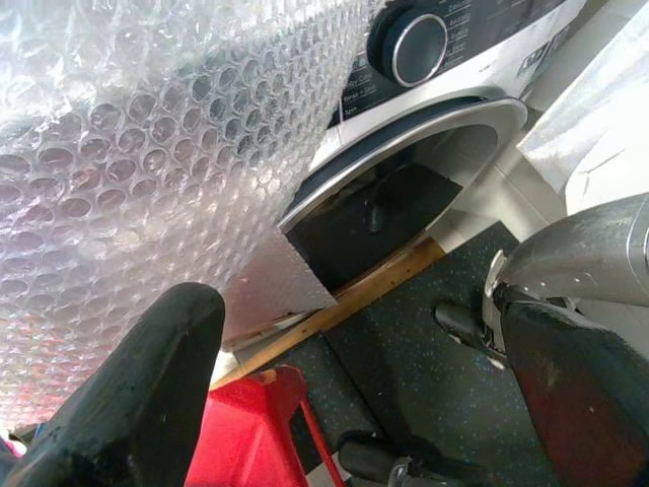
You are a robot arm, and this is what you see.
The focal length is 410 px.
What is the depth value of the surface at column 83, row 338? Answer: 14.3 cm
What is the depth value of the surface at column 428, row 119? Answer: 38.2 cm
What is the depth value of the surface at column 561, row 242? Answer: 40.7 cm
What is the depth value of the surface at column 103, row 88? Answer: 10.3 cm
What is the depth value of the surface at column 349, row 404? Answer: 74.9 cm
